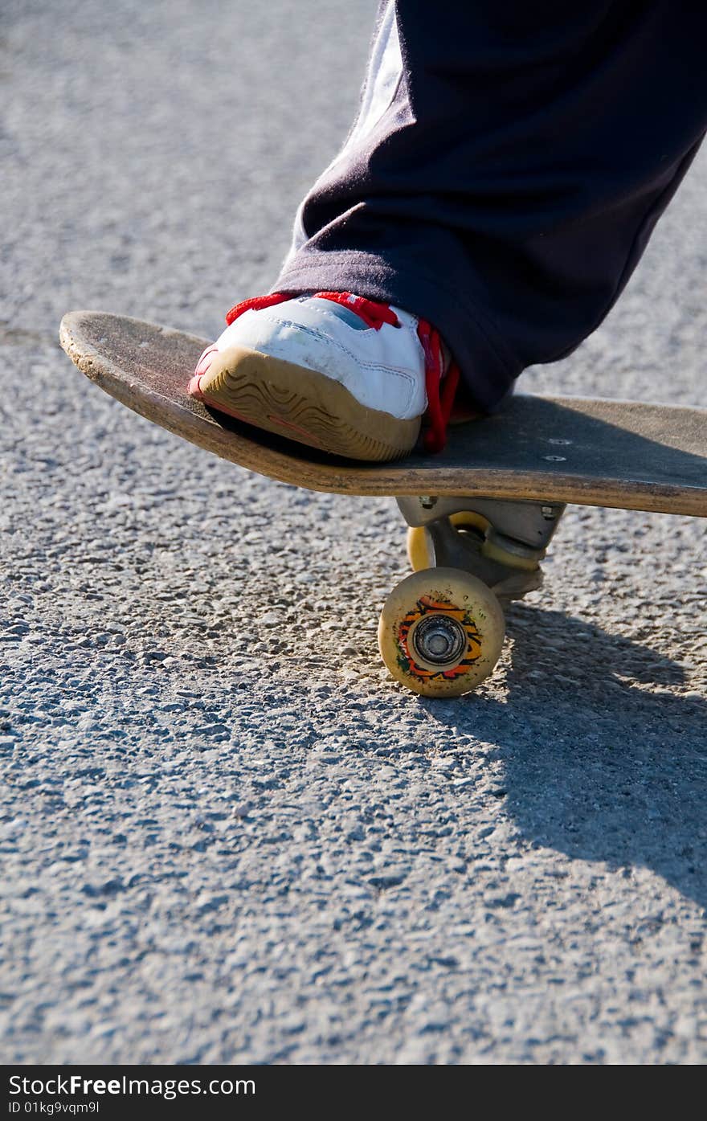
Checking: how far is the white sneaker @ <329, 374> from my camera right now, in centimeters? A rough figure will do.
76
In the actual world, the shoe sole @ <301, 407> is how far from the yellow skateboard wheel @ <440, 632>, in centimeters? A rough figure will do.
12
For this image, is the yellow skateboard wheel @ <440, 632> less than 60cm away from the camera? (yes/no)
No.
How far back from the lens is point <683, 653>, in centimeters? A rough figure will do.
89
